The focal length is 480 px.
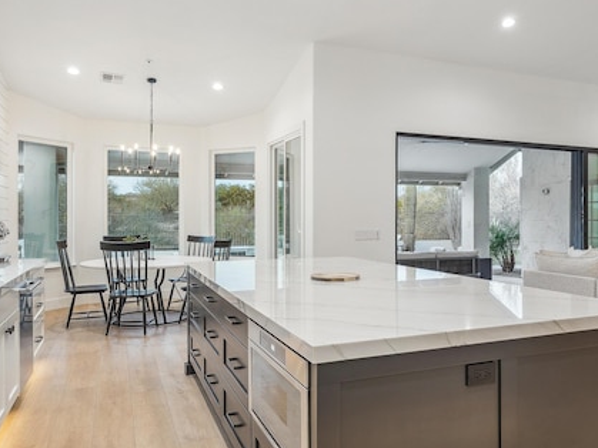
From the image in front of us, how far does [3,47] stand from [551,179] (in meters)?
8.64

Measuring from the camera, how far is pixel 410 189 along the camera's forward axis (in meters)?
10.3

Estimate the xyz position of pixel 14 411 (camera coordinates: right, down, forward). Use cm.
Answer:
(-180, 119, 322)

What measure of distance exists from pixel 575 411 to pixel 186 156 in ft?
22.6

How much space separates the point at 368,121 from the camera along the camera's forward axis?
17.4ft

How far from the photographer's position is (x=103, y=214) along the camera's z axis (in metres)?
7.23

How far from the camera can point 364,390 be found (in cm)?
133

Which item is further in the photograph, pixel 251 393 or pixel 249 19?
pixel 249 19

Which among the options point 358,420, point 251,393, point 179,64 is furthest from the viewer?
point 179,64

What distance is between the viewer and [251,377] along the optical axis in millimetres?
1948

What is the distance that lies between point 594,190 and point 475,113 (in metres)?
2.37

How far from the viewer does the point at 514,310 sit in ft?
5.43

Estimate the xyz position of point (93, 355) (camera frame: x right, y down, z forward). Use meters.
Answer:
(-1.85, 1.20, 4.53)

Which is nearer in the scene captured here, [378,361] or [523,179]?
[378,361]

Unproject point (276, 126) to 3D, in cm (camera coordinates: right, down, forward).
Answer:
(-29, -130, 641)

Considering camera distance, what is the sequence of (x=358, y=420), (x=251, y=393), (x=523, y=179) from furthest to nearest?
(x=523, y=179)
(x=251, y=393)
(x=358, y=420)

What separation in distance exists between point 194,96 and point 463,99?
344cm

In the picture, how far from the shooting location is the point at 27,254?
254 inches

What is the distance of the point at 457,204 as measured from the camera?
10.4 meters

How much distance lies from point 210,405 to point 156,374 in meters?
1.04

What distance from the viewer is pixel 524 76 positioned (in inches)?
240

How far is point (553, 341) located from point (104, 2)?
14.3ft

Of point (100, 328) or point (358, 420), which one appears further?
point (100, 328)
